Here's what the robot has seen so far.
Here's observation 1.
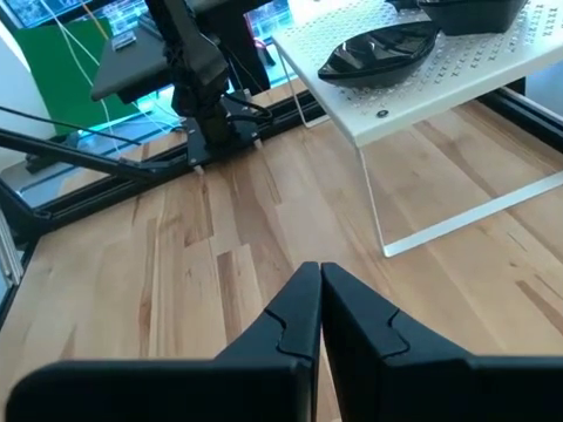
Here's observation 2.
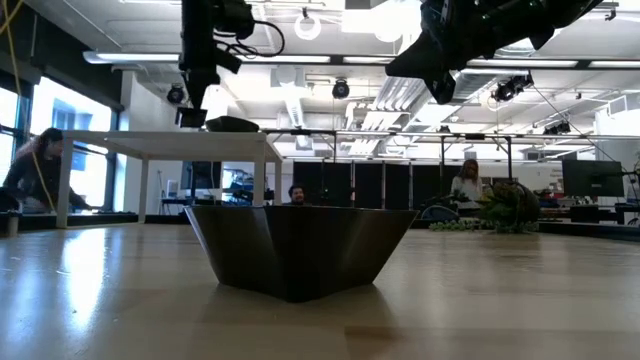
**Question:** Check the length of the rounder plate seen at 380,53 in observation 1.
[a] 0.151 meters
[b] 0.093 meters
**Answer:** [b]

